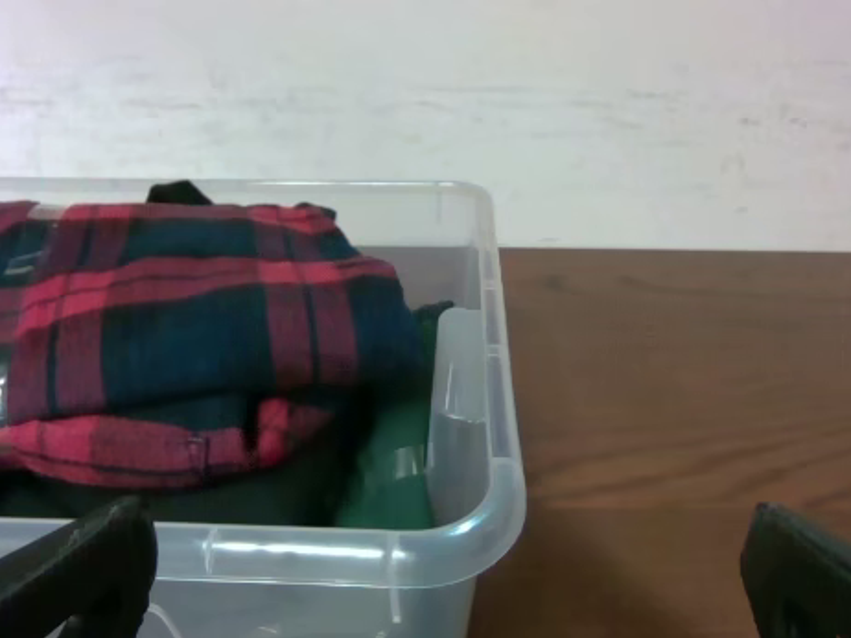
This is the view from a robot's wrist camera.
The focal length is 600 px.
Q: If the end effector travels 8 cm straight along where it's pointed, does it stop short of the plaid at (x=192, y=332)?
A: Yes.
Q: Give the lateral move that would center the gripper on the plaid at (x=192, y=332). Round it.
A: Left by 3 in.
